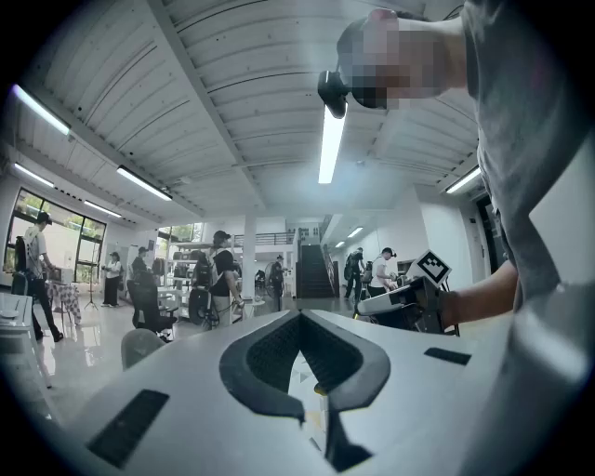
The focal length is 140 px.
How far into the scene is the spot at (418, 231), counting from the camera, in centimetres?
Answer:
About 234.8 centimetres.
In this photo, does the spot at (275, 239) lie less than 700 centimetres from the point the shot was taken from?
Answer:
Yes
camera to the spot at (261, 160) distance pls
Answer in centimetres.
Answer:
Somewhere near 192.3 centimetres.
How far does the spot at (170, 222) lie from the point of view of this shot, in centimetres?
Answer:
Approximately 343.9 centimetres.
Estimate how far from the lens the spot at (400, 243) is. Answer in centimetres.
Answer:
About 294.6 centimetres.
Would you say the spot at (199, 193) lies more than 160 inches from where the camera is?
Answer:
No
